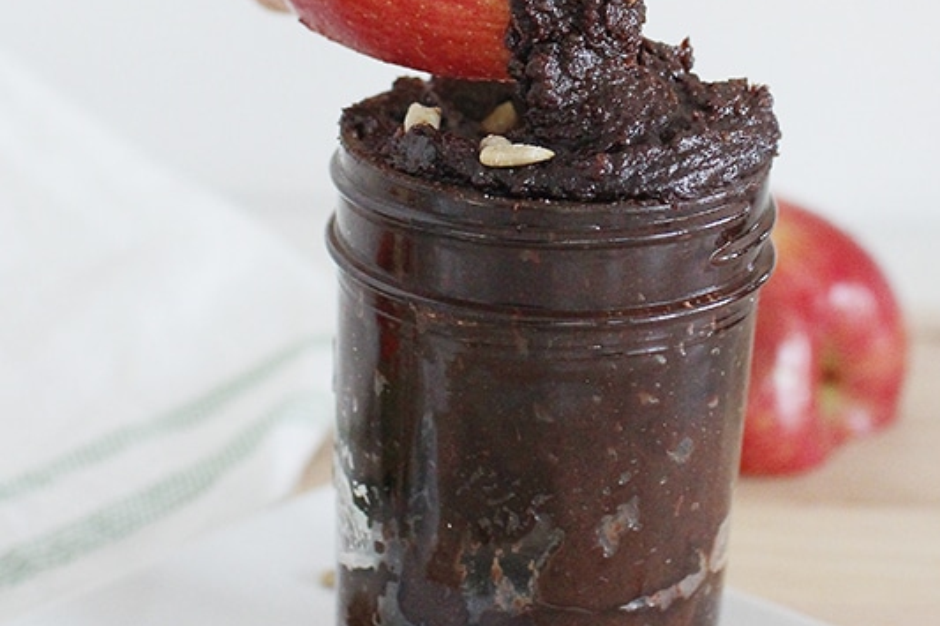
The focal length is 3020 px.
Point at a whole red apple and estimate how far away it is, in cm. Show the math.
Location: (819, 348)
Edges: (805, 468), (836, 228)
Apparent size = √((836 − 805)² + (468 − 228)²) = 242 px
True size ≈ 5.8 cm
Distance = focal length × true size / apparent size = 3020 × 5.8 / 242 = 72.4 cm
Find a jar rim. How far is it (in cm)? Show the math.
Location: (542, 208)
Edges: (337, 191), (768, 223)
Apparent size = √((768 − 337)² + (223 − 191)²) = 432 px
True size ≈ 7.1 cm
Distance = focal length × true size / apparent size = 3020 × 7.1 / 432 = 49.6 cm
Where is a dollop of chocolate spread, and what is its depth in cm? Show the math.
Location: (575, 83)
Edges: (353, 104), (773, 111)
Apparent size = √((773 − 353)² + (111 − 104)²) = 420 px
True size ≈ 6.9 cm
Distance = focal length × true size / apparent size = 3020 × 6.9 / 420 = 49.6 cm
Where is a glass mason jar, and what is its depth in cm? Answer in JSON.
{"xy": [537, 464], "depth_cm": 50.5}
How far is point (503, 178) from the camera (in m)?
0.49
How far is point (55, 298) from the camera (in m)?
0.75
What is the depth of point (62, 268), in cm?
76.6
